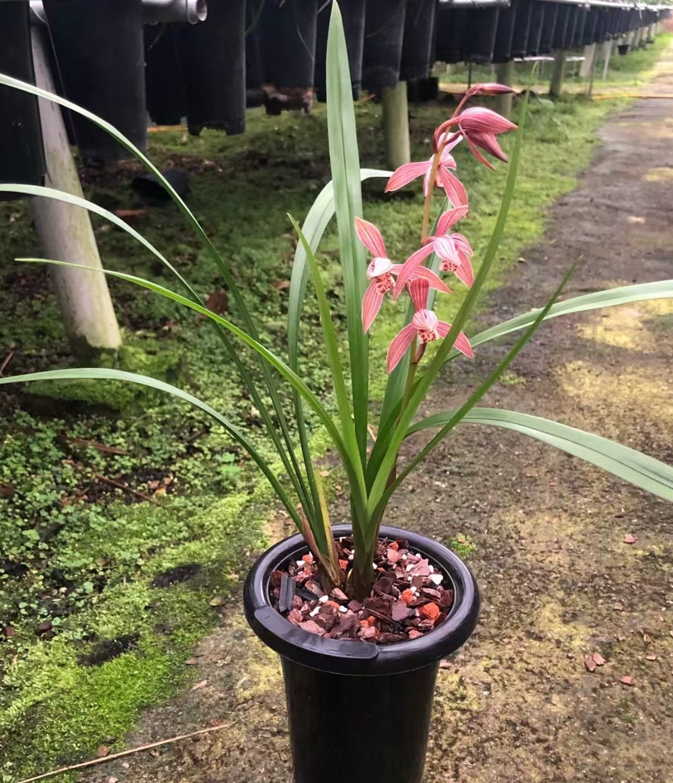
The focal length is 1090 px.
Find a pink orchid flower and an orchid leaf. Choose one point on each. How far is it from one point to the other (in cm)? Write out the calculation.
Pink orchid flower: at (385, 272), depth ≈ 73.7 cm
Orchid leaf: at (297, 302), depth ≈ 90.2 cm
Difference in the image plane ≈ 6.6 cm
Depth difference = 90.2 - 73.7 = 16.5 cm
Distance = √(difference in the image plane² + depth difference²) = √(6.6² + 16.5²) = 17.8 cm
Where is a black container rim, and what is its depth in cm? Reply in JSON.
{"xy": [351, 649], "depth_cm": 81.9}
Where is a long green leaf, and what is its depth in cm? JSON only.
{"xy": [345, 215], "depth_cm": 82.9}
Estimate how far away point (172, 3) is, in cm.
131.0
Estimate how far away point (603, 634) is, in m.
1.193
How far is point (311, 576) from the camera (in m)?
0.936
